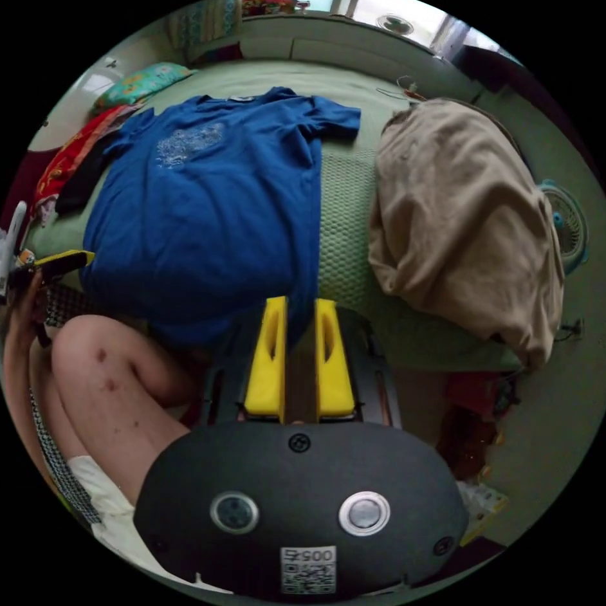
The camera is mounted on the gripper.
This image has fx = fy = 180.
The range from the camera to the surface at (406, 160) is 14.0 centimetres.
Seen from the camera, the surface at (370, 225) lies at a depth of 19.3 centimetres.
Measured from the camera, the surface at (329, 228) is 23.3 centimetres away.
